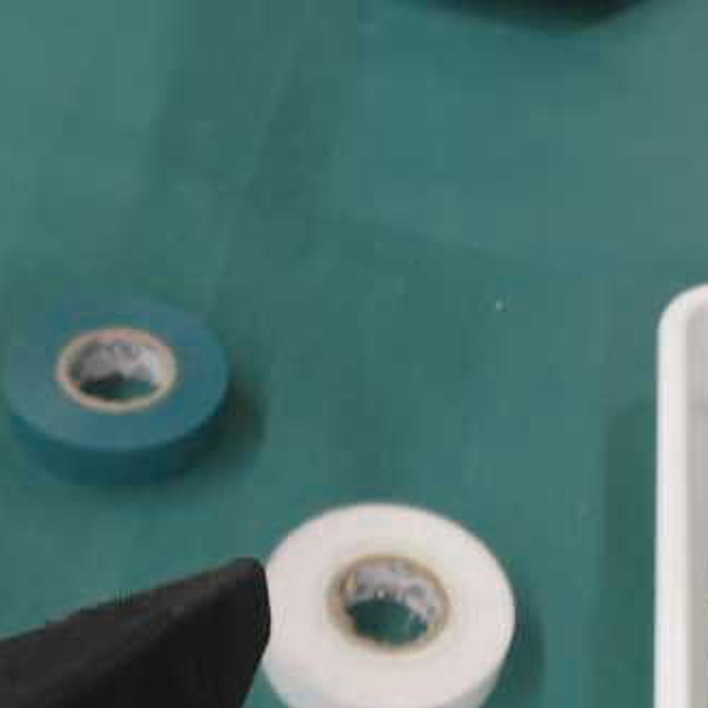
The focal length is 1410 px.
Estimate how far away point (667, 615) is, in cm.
39.9
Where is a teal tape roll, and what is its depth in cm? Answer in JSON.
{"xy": [113, 384], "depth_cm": 46.6}
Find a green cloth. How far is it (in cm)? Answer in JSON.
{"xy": [431, 211], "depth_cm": 55.6}
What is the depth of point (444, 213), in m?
0.56
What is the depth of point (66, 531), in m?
0.42
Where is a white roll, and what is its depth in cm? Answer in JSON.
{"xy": [360, 687], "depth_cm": 39.0}
